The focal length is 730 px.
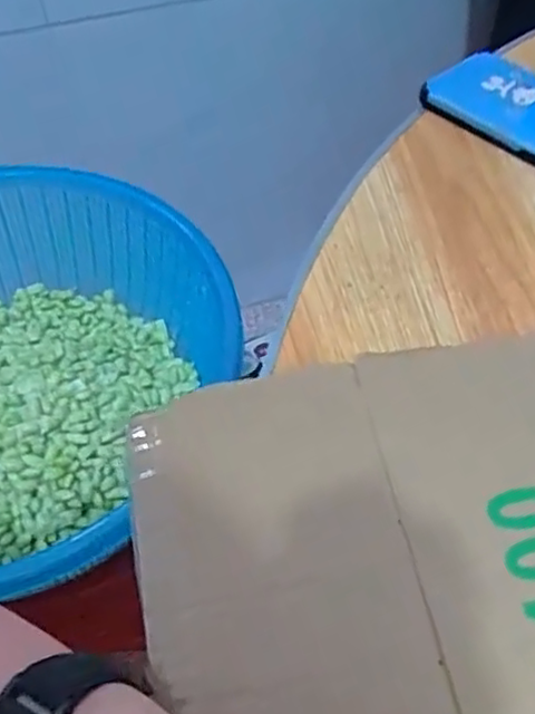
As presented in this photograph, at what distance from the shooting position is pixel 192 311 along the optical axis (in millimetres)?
693

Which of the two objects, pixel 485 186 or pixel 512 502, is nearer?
pixel 512 502

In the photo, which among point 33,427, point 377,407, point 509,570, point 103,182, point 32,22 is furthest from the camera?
point 32,22

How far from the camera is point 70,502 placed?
1.779 feet

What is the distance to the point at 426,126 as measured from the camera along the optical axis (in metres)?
0.497

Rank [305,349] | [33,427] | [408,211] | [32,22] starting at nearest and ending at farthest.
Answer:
[305,349] < [408,211] < [33,427] < [32,22]

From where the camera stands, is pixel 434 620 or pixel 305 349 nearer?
pixel 434 620

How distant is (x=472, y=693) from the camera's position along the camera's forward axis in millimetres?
277

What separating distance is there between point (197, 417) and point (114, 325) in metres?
0.380

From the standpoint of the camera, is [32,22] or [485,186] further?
[32,22]

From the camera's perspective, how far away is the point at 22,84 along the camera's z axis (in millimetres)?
1013

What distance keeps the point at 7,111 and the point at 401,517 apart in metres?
0.990

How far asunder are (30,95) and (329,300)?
81.0cm

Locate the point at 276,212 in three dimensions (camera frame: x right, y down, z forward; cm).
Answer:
(1.8, -28.0, 145.1)

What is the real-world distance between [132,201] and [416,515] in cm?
44.7

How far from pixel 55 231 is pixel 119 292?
0.083 m

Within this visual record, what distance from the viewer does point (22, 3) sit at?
815 mm

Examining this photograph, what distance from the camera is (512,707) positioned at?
0.273 meters

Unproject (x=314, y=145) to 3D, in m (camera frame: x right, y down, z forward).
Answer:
(0.084, -0.374, 1.328)

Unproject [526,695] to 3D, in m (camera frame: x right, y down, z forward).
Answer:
(0.101, 0.132, 0.275)

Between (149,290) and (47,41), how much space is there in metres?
0.408

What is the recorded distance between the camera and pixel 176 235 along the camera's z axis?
67.3 cm

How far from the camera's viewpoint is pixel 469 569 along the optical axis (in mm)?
306
